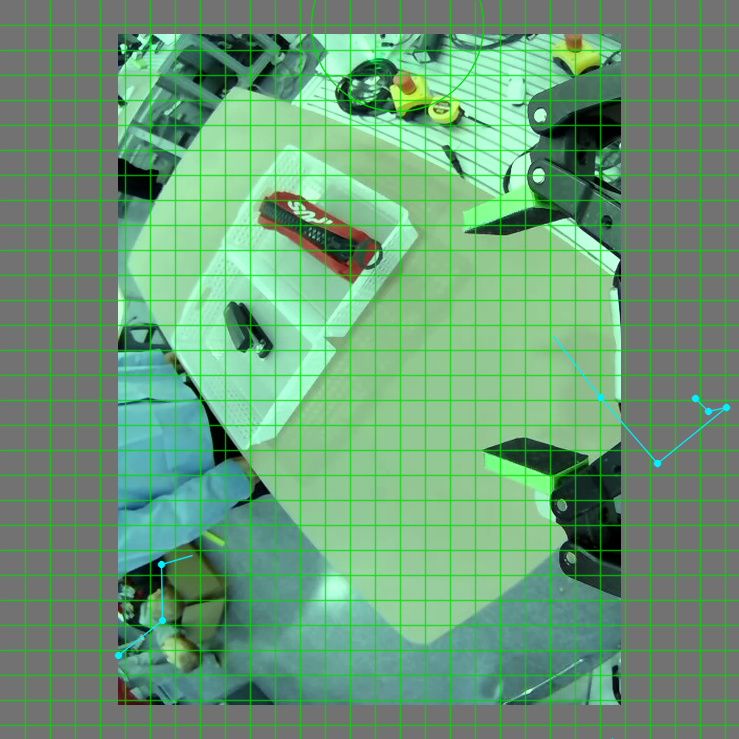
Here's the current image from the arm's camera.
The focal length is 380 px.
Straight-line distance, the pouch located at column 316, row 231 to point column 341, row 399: 251 mm.
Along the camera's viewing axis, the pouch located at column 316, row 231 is 494 mm out.
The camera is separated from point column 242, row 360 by 674 mm.
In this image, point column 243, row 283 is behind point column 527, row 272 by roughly 220 mm.
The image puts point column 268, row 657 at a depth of 1832 mm.
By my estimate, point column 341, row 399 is 579 mm from the camera.
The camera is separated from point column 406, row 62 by 705 mm.
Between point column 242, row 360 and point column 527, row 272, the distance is 505 mm.
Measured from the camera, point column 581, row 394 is 427 mm away.
